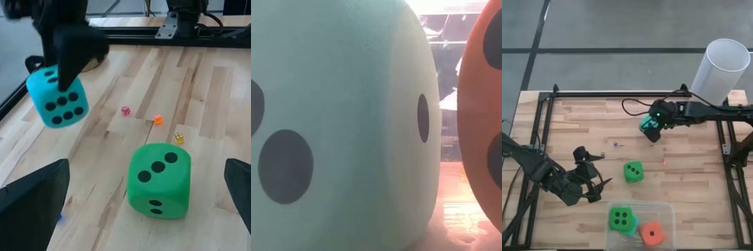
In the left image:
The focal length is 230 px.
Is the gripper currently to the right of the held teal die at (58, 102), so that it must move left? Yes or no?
Yes
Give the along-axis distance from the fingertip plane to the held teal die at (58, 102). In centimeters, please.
24.5 centimeters ahead.
